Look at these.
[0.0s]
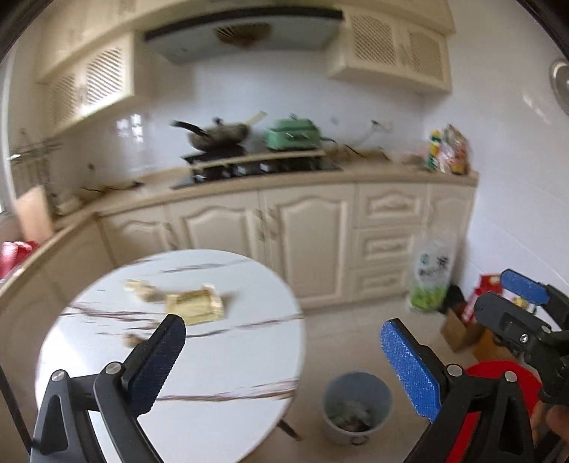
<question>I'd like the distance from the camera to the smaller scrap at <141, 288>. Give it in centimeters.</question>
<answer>~39.3 cm</answer>
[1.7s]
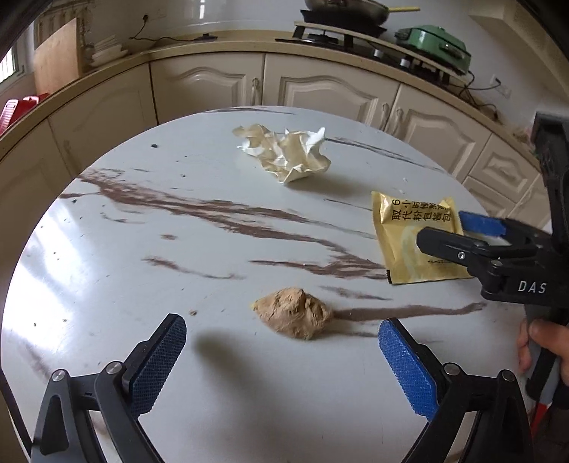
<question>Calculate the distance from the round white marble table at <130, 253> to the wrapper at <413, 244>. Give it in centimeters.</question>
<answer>~20.8 cm</answer>
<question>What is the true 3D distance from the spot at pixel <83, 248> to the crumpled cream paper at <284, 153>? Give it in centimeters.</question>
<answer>~17.9 cm</answer>
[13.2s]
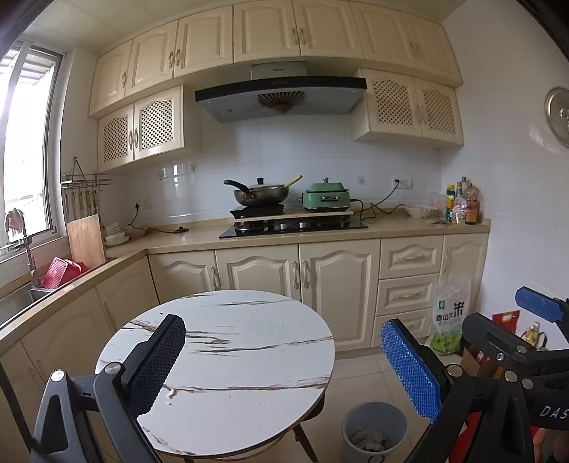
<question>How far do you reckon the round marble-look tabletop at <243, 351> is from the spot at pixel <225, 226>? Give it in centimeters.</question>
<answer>~105.6 cm</answer>
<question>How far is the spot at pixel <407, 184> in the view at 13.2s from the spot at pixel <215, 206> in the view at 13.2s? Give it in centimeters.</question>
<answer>~124.9 cm</answer>
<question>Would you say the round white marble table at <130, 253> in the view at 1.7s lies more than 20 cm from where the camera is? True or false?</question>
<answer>false</answer>
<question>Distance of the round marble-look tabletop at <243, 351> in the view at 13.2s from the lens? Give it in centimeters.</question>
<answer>~37.8 cm</answer>
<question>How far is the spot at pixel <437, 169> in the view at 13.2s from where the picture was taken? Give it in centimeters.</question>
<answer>~133.4 cm</answer>
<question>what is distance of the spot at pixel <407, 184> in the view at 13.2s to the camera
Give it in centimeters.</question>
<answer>~136.9 cm</answer>
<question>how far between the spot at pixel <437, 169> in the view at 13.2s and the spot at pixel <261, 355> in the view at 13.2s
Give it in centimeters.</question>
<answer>~160.6 cm</answer>
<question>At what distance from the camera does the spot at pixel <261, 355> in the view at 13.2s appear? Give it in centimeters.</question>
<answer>~36.7 cm</answer>
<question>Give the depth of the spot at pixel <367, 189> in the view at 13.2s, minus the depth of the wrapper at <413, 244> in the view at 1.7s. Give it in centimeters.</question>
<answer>121.8 cm</answer>
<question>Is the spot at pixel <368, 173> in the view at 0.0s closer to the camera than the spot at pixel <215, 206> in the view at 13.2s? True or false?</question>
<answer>true</answer>
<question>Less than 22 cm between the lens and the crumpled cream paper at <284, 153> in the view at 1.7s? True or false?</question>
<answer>true</answer>
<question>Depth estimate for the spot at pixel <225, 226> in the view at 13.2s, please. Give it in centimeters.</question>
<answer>~136.7 cm</answer>
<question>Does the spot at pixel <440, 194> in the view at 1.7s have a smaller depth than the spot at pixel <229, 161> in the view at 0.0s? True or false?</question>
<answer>true</answer>
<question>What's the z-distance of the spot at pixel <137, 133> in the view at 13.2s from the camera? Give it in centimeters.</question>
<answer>~113.6 cm</answer>
